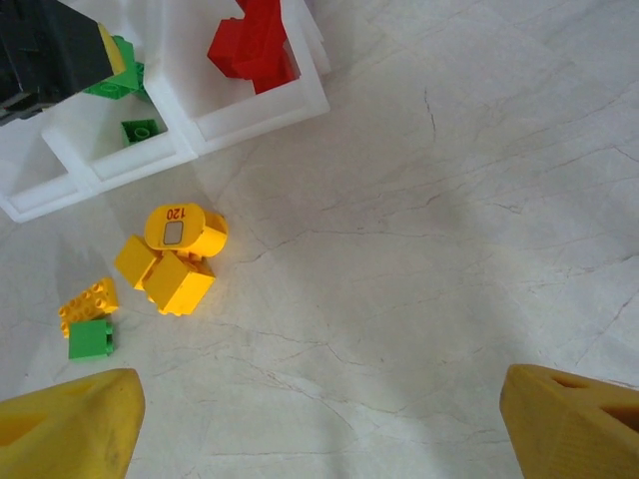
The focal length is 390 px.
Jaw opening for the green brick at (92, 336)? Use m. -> 0.036
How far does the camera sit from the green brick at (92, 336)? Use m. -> 0.343
